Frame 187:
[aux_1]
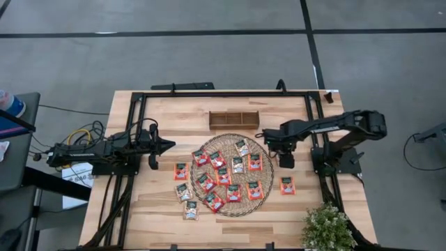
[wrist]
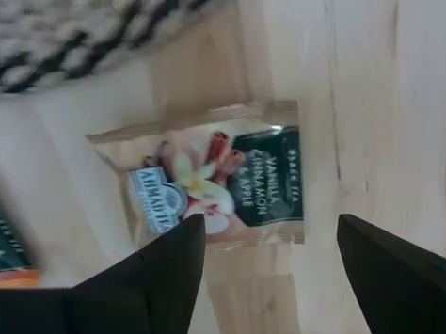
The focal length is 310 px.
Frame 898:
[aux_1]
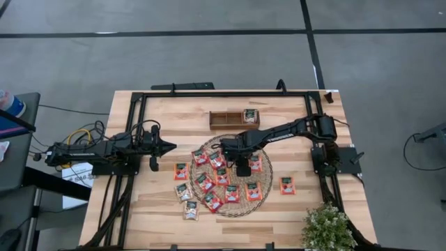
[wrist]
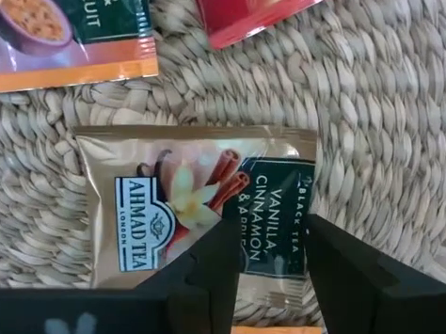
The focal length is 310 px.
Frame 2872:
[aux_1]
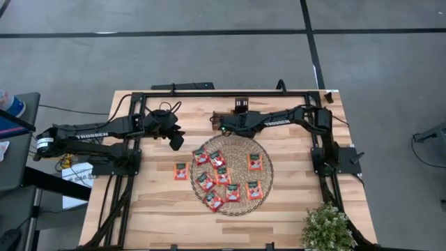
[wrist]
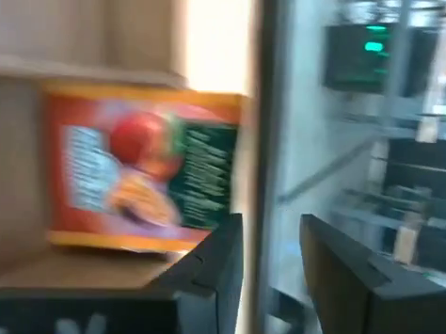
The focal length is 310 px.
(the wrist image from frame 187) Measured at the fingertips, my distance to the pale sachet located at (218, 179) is 2.8 centimetres.
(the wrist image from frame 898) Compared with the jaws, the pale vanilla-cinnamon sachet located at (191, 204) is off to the left.
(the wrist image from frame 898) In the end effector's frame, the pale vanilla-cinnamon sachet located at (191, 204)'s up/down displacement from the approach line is 1.2 centimetres up.
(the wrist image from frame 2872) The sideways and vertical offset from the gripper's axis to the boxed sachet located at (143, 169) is 5.1 centimetres to the left and 1.2 centimetres up.
